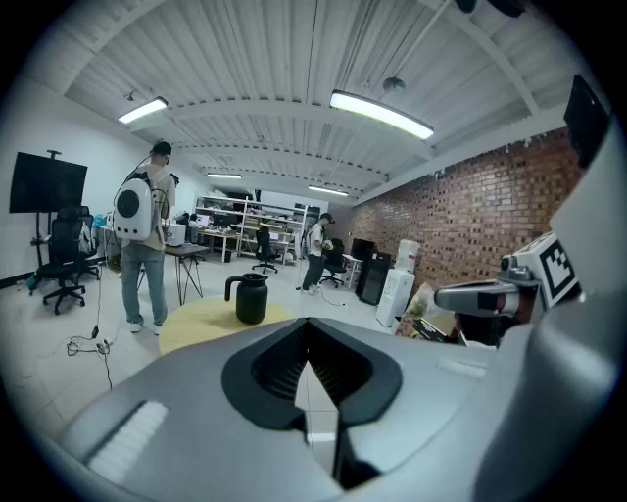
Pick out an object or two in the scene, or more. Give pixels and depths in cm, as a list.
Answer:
- teapot (251, 298): 56.1 cm

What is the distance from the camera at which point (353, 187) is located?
4611 mm

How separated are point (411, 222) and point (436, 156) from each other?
4.000ft

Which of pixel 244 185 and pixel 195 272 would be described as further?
pixel 244 185

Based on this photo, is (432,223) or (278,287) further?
(278,287)

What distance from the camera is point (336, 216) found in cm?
501.0

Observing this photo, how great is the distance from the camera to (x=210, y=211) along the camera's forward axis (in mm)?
4555

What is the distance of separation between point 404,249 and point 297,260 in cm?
352.9

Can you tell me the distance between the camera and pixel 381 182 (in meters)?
3.321

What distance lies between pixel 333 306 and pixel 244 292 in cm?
220.9

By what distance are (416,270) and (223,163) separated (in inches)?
229.48

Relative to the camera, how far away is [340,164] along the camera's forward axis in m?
3.189

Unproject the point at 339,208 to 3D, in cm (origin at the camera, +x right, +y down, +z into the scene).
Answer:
(91.8, -147.5, 496.4)

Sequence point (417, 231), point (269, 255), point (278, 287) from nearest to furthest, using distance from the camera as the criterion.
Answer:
point (417, 231)
point (278, 287)
point (269, 255)

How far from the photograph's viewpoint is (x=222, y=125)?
2079mm

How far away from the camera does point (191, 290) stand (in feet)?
6.118

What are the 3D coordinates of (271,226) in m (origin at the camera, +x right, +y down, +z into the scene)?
(-1.324, -0.771, 4.634)

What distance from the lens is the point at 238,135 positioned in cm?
247.1
